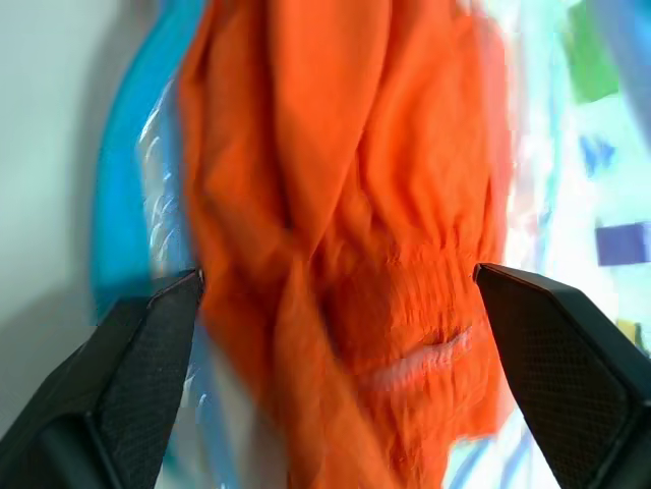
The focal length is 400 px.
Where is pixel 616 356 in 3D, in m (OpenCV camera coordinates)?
(0.046, 0.017, 0.061)

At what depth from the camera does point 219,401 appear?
102mm

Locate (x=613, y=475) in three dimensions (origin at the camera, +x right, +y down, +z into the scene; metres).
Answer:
(0.046, 0.036, 0.061)

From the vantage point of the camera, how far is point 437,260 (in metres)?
0.127

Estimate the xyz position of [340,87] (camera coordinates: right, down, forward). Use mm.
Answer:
(5, -40, 102)

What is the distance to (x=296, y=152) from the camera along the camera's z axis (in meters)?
0.100

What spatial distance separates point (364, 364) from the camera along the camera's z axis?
0.110m

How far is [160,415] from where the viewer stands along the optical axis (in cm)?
7.5

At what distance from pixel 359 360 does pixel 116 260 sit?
0.066 meters

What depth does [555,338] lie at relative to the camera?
71mm

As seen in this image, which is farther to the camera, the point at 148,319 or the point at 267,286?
the point at 267,286

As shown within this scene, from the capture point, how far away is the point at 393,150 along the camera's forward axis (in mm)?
120

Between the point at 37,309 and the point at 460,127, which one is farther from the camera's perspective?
the point at 460,127

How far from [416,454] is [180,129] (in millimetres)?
110

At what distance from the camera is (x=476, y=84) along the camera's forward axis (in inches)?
6.09

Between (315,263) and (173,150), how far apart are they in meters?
0.045

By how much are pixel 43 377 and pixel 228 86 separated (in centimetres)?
7.7

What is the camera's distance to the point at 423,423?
116 millimetres

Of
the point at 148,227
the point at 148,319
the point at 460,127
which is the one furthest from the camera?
the point at 460,127

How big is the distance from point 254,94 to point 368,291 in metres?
0.060

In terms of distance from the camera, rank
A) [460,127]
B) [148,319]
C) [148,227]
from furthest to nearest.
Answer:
[460,127]
[148,227]
[148,319]

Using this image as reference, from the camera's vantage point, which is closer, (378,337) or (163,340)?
(163,340)
